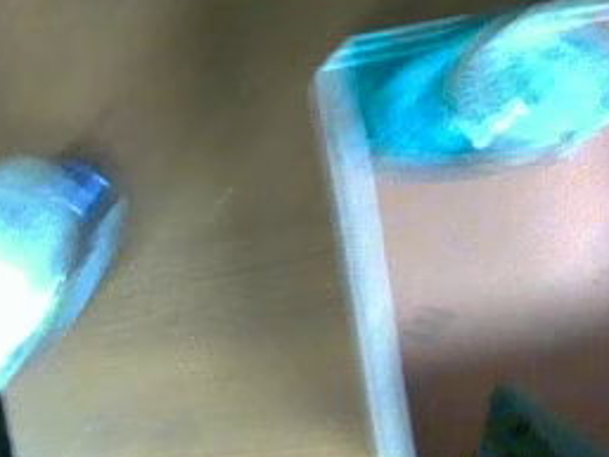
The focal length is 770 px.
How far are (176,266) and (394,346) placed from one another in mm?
105

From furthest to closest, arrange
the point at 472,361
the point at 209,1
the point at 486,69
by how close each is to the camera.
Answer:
the point at 472,361 → the point at 209,1 → the point at 486,69

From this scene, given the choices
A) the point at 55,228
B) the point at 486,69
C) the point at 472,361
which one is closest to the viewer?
the point at 486,69

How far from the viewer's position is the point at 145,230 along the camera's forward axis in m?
0.35

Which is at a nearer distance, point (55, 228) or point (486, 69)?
point (486, 69)

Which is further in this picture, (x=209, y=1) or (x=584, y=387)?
(x=584, y=387)

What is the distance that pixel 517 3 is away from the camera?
34.1 cm

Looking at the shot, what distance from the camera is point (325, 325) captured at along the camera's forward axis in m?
0.36

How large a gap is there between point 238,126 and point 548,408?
0.622 feet

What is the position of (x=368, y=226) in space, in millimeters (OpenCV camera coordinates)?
(28, -2, 351)

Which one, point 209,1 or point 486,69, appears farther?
point 209,1

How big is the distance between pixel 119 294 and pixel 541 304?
19.1cm

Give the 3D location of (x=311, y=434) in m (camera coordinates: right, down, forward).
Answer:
(0.002, 0.094, 0.363)

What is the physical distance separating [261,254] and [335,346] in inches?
2.12

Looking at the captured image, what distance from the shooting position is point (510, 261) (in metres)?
0.35

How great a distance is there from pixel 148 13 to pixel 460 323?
199 millimetres

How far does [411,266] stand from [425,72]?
159mm

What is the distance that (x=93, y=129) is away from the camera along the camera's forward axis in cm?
34.4

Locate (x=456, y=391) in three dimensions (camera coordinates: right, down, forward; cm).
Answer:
(6.8, 7.3, 36.1)

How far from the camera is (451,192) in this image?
0.35m

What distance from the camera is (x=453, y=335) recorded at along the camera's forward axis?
0.36m

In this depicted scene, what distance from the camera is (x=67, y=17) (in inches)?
13.29

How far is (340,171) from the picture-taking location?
13.76 inches
